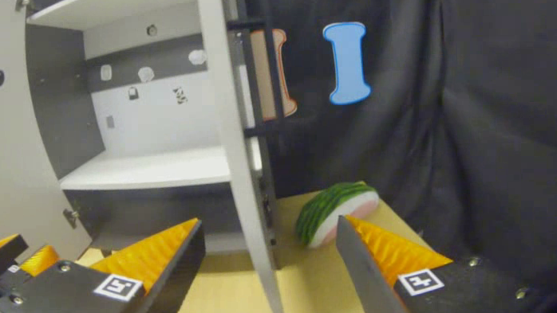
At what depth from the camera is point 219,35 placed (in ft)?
0.46

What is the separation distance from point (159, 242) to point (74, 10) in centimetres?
62.1

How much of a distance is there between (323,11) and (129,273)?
823mm

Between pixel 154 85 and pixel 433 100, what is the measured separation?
0.95m

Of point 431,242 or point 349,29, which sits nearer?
point 349,29

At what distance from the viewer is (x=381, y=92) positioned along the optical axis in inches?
31.02

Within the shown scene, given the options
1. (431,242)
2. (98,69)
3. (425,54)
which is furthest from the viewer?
(431,242)

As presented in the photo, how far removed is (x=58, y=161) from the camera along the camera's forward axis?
0.44 m

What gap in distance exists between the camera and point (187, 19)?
57.1 centimetres

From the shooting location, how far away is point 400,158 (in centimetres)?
90.3

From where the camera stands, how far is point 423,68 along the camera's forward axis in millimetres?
759

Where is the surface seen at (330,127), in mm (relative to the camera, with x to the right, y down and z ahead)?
(173, -104, 826)

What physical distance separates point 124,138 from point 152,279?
0.73 metres

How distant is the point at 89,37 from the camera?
0.53m

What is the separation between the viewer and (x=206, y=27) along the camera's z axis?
13.7 cm

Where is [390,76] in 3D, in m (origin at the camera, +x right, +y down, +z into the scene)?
(0.384, -0.291, 0.763)

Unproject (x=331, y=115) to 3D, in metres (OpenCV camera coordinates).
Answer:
(0.174, -0.146, 0.807)

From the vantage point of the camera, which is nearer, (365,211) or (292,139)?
(365,211)

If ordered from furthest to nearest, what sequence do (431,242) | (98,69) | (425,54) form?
(431,242)
(425,54)
(98,69)

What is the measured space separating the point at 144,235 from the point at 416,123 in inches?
38.28

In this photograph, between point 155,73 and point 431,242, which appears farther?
point 431,242

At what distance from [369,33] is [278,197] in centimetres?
72.1

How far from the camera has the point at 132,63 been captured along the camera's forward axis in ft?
1.95
